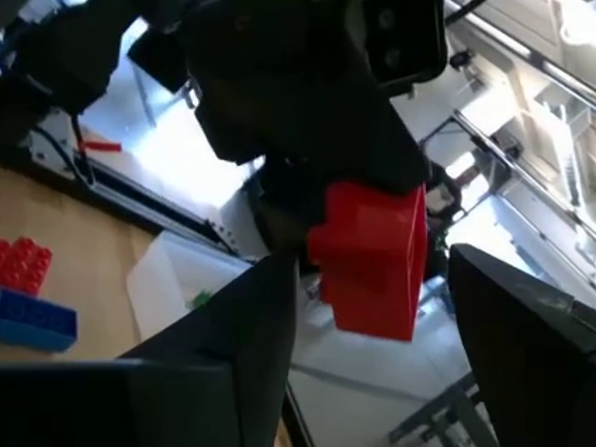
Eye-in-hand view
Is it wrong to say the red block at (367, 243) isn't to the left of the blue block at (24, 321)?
no
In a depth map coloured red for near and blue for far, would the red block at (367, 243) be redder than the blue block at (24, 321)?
yes
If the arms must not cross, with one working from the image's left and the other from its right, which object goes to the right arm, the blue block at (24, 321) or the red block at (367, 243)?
the red block
